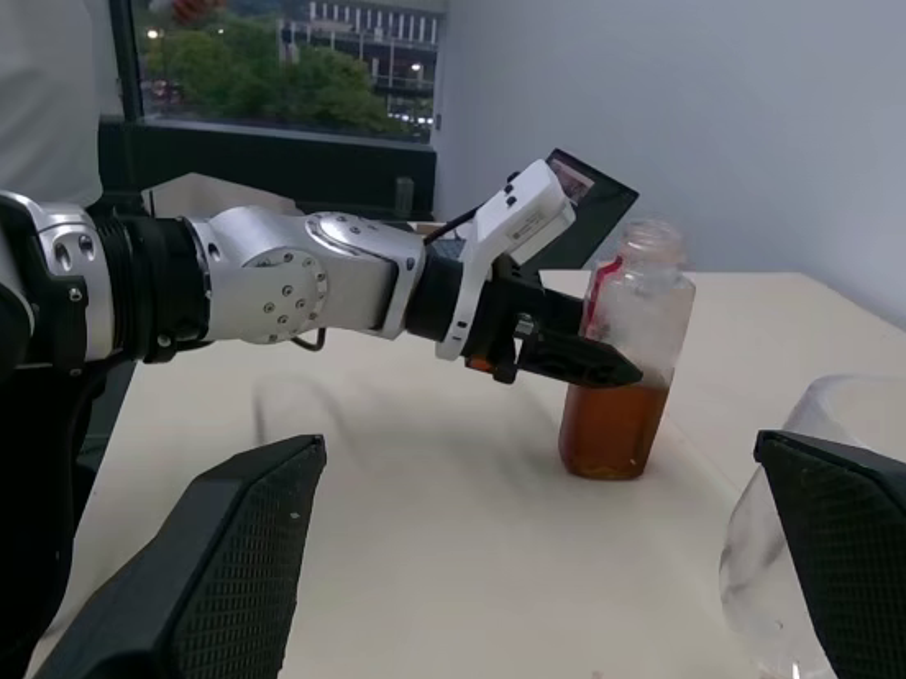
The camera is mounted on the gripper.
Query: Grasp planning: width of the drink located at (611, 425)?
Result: roughly 5.9 centimeters
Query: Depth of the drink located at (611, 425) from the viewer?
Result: Depth: 40.1 centimeters.
